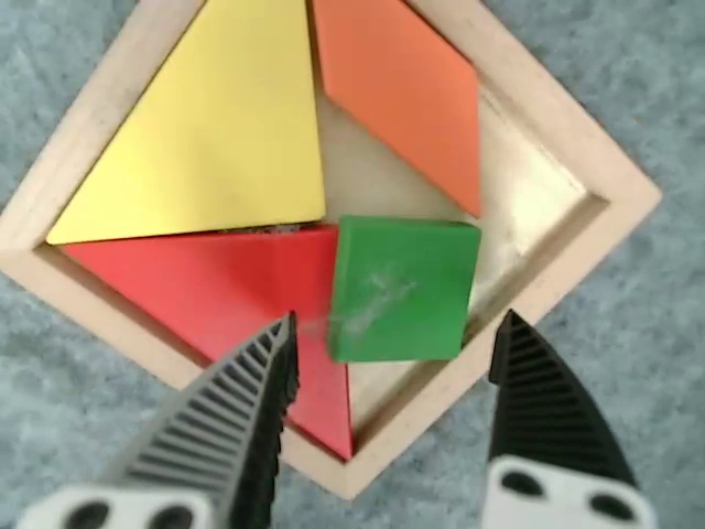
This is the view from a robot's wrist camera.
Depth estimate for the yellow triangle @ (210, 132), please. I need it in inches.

4.6 inches

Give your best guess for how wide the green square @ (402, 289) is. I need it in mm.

35 millimeters

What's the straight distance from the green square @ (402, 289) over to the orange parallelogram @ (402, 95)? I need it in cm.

4.6 centimeters

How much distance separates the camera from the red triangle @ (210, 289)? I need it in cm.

13.0 centimeters

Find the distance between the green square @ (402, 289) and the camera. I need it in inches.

4.9 inches

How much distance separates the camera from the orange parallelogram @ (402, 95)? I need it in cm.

11.4 centimeters

